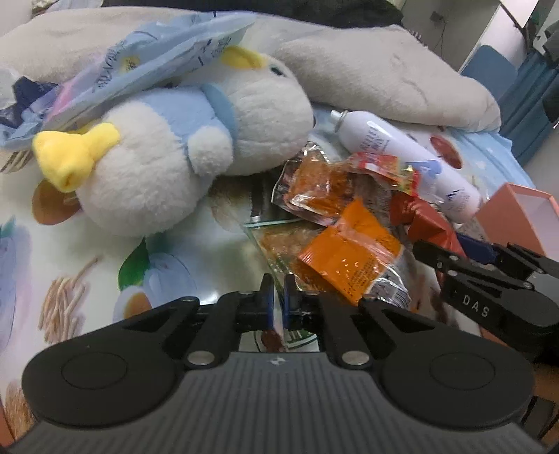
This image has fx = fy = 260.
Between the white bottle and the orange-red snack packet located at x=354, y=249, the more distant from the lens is the white bottle.
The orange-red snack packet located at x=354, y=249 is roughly 5.6 cm across.
